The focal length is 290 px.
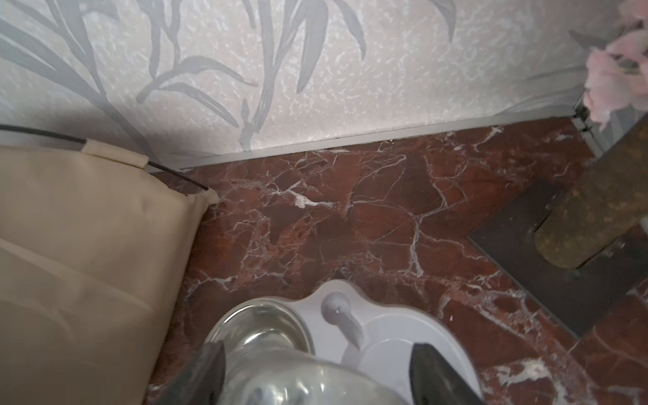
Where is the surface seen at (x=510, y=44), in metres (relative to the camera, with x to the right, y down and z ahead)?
(0.272, -0.216, 0.419)

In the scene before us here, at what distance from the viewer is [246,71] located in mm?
445

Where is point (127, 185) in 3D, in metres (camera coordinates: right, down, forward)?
(-0.252, -0.020, 0.360)

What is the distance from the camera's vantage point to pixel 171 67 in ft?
1.430

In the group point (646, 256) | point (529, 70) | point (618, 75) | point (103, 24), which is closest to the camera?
point (618, 75)

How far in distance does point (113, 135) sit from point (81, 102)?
7.3 centimetres

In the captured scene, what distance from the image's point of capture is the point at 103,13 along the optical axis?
37.1 centimetres

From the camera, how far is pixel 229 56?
424mm

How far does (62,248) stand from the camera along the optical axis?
0.307 m

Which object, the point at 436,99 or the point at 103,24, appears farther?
the point at 436,99

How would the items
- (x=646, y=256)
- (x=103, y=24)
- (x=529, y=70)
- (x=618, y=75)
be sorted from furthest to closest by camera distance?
1. (x=529, y=70)
2. (x=103, y=24)
3. (x=646, y=256)
4. (x=618, y=75)

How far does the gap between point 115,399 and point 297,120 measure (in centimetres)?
44.0

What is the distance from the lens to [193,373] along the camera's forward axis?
0.081m

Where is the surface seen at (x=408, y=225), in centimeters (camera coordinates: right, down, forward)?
(12.0, 3.1, 41.9)

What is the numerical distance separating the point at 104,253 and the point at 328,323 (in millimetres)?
273

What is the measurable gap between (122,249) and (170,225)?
0.064 metres

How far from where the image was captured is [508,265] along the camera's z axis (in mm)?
367

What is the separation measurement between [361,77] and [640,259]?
410mm

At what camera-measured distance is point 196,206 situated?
456 millimetres

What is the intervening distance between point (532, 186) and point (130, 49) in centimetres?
61.4

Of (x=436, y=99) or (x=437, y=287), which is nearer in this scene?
(x=437, y=287)

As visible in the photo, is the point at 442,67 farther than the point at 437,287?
Yes

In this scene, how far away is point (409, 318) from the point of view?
313 millimetres
